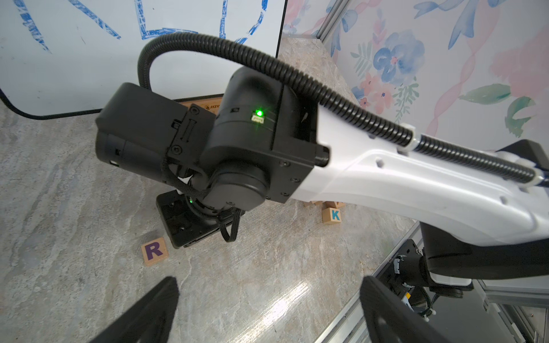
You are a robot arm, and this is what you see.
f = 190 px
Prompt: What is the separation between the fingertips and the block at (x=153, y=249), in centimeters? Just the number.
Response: 25.5

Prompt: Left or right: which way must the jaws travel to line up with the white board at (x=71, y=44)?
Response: left

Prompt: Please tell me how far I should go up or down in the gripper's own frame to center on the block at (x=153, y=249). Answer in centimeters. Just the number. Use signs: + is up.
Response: -12.8

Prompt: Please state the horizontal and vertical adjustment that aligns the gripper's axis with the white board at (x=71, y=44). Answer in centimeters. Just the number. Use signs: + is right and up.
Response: [-24.5, 11.6]

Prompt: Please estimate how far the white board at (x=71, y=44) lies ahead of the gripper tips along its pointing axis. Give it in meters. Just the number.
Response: 0.217

